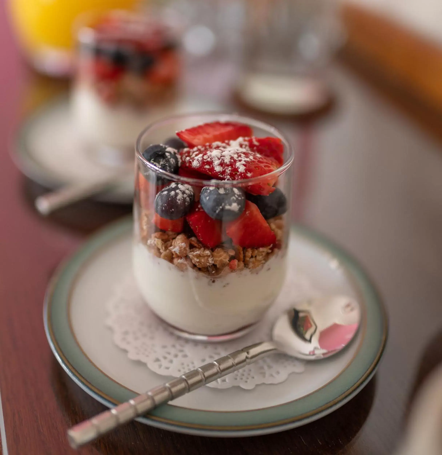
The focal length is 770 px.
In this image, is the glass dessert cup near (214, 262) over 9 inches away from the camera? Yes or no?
yes

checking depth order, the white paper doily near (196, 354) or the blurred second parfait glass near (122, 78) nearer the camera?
the white paper doily

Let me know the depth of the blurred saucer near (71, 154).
21 inches

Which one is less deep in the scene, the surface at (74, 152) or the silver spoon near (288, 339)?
the silver spoon near (288, 339)

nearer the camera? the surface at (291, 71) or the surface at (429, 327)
the surface at (429, 327)

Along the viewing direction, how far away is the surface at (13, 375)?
15 inches

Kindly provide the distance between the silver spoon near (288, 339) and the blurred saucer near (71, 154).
9 inches

